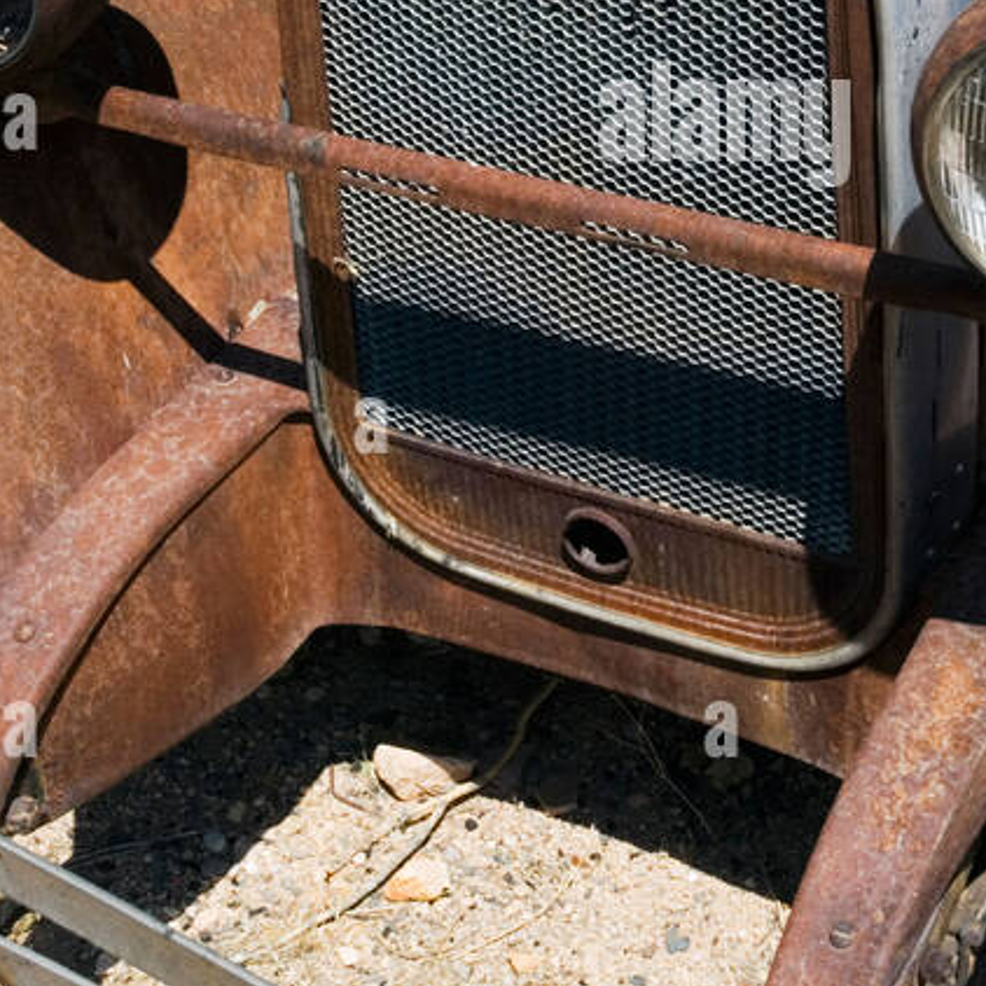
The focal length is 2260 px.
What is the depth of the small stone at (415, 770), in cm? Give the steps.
Edge pixels: (370, 759), (469, 781)
Real span ≈ 13.7 cm
Span in the image = √((469 - 370)² + (781 - 759)²) = 101 px
Distance = focal length × real span / span in the image = 2260 × 13.7 / 101 = 306.6 cm
